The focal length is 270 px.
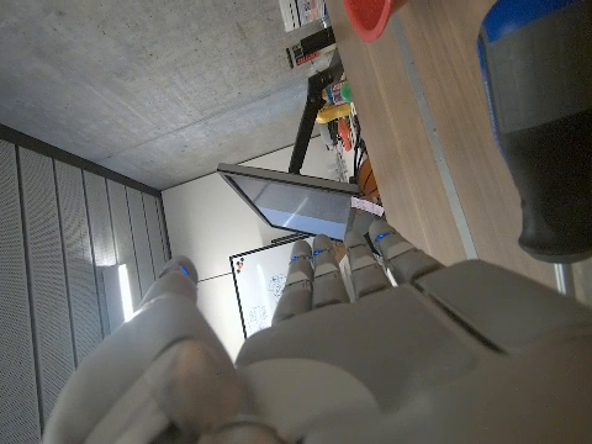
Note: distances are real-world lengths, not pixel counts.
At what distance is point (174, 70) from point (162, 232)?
143.1cm

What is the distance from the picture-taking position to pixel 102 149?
5.509 feet

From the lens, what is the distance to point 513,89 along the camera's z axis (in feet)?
0.423

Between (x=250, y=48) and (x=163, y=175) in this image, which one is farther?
(x=163, y=175)

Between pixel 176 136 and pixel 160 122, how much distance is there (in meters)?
0.185

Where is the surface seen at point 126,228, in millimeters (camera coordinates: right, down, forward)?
(-1284, 47, 1914)

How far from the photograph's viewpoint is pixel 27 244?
1.204 m

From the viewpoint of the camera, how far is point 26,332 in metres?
1.094

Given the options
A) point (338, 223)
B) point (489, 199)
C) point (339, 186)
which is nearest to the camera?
point (489, 199)

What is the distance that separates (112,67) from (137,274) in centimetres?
129.6

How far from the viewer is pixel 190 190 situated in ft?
8.024

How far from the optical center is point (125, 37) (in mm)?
1070

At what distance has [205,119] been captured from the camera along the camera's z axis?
172.1cm

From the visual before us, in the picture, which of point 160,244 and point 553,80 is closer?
point 553,80

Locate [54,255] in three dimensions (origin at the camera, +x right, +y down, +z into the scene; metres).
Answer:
(-1.319, 0.169, 1.329)

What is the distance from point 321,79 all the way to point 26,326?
1.589 metres

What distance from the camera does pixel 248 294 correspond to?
2055 mm

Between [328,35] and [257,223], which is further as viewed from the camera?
[257,223]

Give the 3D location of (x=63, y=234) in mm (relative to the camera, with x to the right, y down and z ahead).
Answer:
(-1337, 67, 1409)

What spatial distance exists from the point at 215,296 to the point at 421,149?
2.210 metres

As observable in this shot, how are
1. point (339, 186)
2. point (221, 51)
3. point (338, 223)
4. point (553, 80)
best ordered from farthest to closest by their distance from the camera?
1. point (221, 51)
2. point (338, 223)
3. point (339, 186)
4. point (553, 80)

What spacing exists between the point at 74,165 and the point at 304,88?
60.64 inches

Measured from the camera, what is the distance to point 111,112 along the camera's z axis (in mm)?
1409
